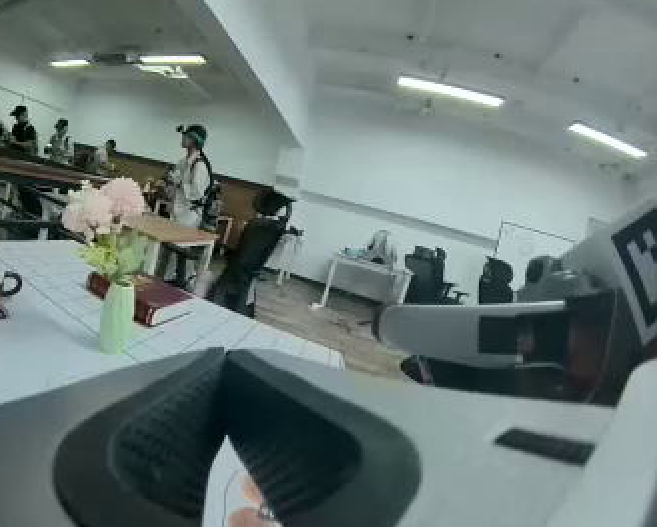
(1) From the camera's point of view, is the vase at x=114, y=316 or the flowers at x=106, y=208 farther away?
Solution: The vase is deeper.
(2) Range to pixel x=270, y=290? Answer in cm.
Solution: 379.3 cm.
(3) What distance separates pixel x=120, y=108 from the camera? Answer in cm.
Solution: Pixel x=120, y=108 sits about 424.1 cm away.
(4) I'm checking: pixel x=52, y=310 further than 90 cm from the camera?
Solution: No.
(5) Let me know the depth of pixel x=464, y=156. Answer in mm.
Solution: Approximately 4485 mm.
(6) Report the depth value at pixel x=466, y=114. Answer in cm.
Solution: Pixel x=466, y=114 sits about 430.5 cm away.
